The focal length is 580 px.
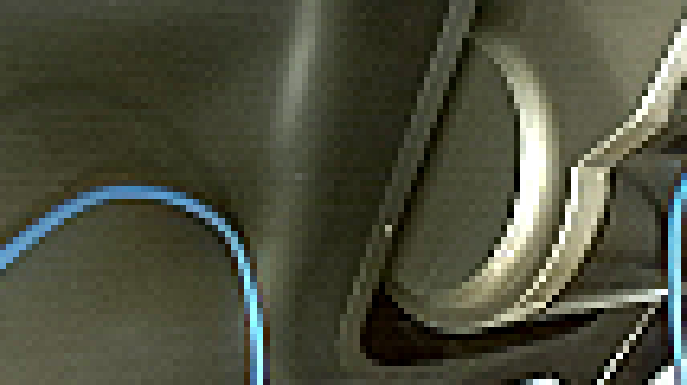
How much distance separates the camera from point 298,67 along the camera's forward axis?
211 mm

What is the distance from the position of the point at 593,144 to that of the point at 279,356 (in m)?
0.154

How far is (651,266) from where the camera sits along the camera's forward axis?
210mm

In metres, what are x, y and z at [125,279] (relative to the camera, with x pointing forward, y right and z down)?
(0.207, -0.074, 0.030)

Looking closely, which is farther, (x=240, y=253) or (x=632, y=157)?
(x=240, y=253)

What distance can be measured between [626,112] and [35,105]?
0.172 meters

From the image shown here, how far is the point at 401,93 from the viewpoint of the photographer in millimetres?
204

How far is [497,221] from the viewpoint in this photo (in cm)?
19.0

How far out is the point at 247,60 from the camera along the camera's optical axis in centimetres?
20.2

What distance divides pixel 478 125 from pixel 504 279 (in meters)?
0.054

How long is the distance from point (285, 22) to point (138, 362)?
134 millimetres

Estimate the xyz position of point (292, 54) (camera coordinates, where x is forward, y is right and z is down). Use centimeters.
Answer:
(20.8, -1.8, -4.9)

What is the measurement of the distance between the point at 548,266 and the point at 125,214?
0.462ft

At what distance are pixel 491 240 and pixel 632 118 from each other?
0.197 feet

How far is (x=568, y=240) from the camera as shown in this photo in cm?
17.9

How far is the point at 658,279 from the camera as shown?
21.9cm

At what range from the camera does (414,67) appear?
0.199m

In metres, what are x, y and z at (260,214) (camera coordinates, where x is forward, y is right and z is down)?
(0.225, -0.031, 0.009)

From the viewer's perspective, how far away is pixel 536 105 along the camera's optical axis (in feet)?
0.594

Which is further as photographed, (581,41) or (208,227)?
(208,227)
